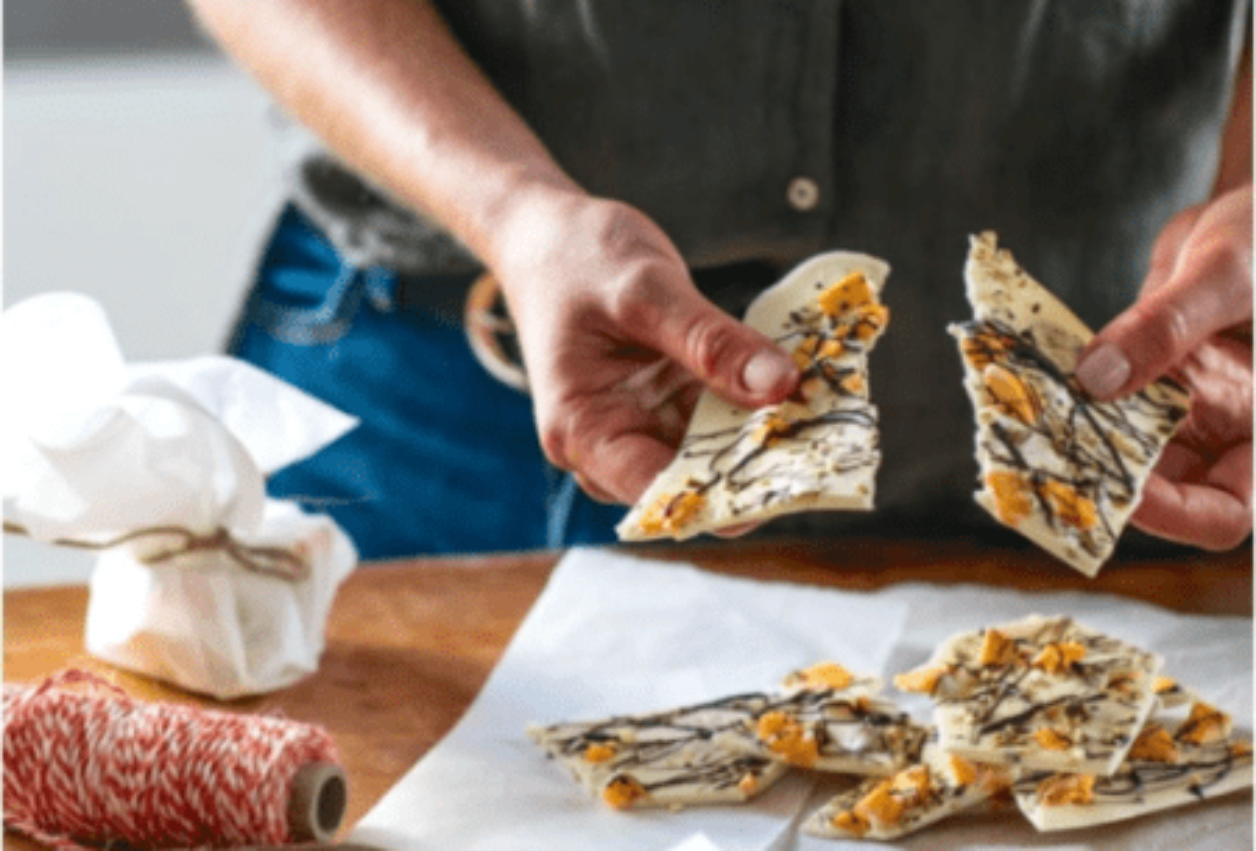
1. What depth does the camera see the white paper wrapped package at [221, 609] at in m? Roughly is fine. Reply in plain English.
1.01m, roughly.
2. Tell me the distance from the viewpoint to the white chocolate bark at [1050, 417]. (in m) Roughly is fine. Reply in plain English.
Approximately 0.94m.
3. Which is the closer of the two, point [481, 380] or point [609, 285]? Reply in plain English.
Point [609, 285].
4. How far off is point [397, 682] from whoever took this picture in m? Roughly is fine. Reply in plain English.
Depth: 1.04m.
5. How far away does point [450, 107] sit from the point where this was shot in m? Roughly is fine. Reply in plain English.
Somewhere near 1.08m.
